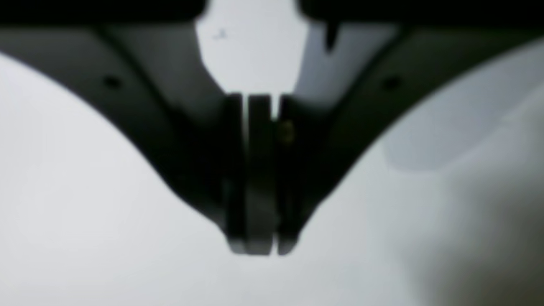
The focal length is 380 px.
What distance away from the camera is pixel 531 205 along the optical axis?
7.88 inches

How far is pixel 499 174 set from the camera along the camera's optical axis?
0.20 m

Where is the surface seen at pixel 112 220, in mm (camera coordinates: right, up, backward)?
(-94, -40, -218)

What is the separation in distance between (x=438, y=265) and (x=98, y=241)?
192 millimetres

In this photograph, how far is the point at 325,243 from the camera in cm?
20.8

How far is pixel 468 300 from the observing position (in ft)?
0.67

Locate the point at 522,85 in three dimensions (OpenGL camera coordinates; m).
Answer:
(0.120, 0.031, -0.199)

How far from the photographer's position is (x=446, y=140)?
0.662 ft

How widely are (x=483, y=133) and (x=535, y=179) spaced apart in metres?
0.03

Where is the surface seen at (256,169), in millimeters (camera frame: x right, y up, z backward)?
(-4, -4, -91)

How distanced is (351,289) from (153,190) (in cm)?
12.5

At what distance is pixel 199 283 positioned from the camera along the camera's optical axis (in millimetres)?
214

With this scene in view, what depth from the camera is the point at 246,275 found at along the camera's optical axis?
0.21 m

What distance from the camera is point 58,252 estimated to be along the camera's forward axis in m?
0.22

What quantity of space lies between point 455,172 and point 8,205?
0.831ft

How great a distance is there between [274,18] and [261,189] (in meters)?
0.14

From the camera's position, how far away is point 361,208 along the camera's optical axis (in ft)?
0.68

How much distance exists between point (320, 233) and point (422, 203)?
5.5 cm
